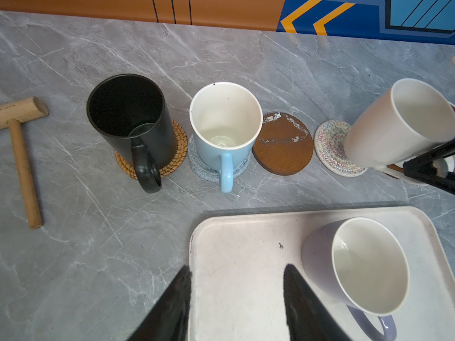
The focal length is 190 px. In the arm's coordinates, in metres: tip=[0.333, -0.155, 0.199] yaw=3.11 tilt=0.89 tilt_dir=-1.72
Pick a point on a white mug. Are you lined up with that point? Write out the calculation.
White mug: pixel (400, 122)
Spot straight below the gripper: (216, 264)
Gap right in the picture ≈ 0.183 m
Gap up in the picture ≈ 0.131 m
Picture right, in the arm's axes = (cos(yaw), sin(yaw)) = (cos(3.11), sin(3.11)) = (-1.000, 0.032)
Picture up, in the arm's axes = (-sin(yaw), cos(yaw)) = (-0.032, -1.000)
Move = gap right × picture right + gap up × picture up = 0.183 × (-1.000, 0.032) + 0.131 × (-0.032, -1.000) = (-0.187, -0.125) m
New position = tip + move = (0.333, -0.155) + (-0.187, -0.125) = (0.146, -0.280) m
Distance to move = √((-0.187)² + (-0.125)²) = 0.225 m
Lined up (within 0.02 m)? 0.225 ≥ 0.02, so no
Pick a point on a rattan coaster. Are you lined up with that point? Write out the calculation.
Rattan coaster: pixel (178, 152)
Spot straight below the gripper: (216, 264)
Gap right in the picture ≈ -0.066 m
Gap up in the picture ≈ 0.150 m
Picture right, in the arm's axes = (cos(yaw), sin(yaw)) = (cos(3.11), sin(3.11)) = (-1.000, 0.032)
Picture up, in the arm's axes = (-sin(yaw), cos(yaw)) = (-0.032, -1.000)
Move = gap right × picture right + gap up × picture up = -0.066 × (-1.000, 0.032) + 0.150 × (-0.032, -1.000) = (0.061, -0.152) m
New position = tip + move = (0.333, -0.155) + (0.061, -0.152) = (0.394, -0.307) m
Distance to move = √(0.061² + (-0.152)²) = 0.164 m
Lined up (within 0.02 m)? 0.164 ≥ 0.02, so no
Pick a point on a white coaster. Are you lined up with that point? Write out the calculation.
White coaster: pixel (331, 148)
Spot straight below the gripper: (216, 264)
Gap right in the picture ≈ 0.196 m
Gap up in the picture ≈ 0.172 m
Picture right, in the arm's axes = (cos(yaw), sin(yaw)) = (cos(3.11), sin(3.11)) = (-1.000, 0.032)
Picture up, in the arm's axes = (-sin(yaw), cos(yaw)) = (-0.032, -1.000)
Move = gap right × picture right + gap up × picture up = 0.196 × (-1.000, 0.032) + 0.172 × (-0.032, -1.000) = (-0.202, -0.166) m
New position = tip + move = (0.333, -0.155) + (-0.202, -0.166) = (0.131, -0.321) m
Distance to move = √((-0.202)² + (-0.166)²) = 0.261 m
Lined up (within 0.02 m)? 0.261 ≥ 0.02, so no
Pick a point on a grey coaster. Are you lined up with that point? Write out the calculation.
Grey coaster: pixel (199, 170)
Spot straight below the gripper: (216, 264)
Gap right in the picture ≈ -0.032 m
Gap up in the picture ≈ 0.123 m
Picture right, in the arm's axes = (cos(yaw), sin(yaw)) = (cos(3.11), sin(3.11)) = (-1.000, 0.032)
Picture up, in the arm's axes = (-sin(yaw), cos(yaw)) = (-0.032, -1.000)
Move = gap right × picture right + gap up × picture up = -0.032 × (-1.000, 0.032) + 0.123 × (-0.032, -1.000) = (0.028, -0.124) m
New position = tip + move = (0.333, -0.155) + (0.028, -0.124) = (0.361, -0.279) m
Distance to move = √(0.028² + (-0.124)²) = 0.127 m
Lined up (within 0.02 m)? 0.127 ≥ 0.02, so no
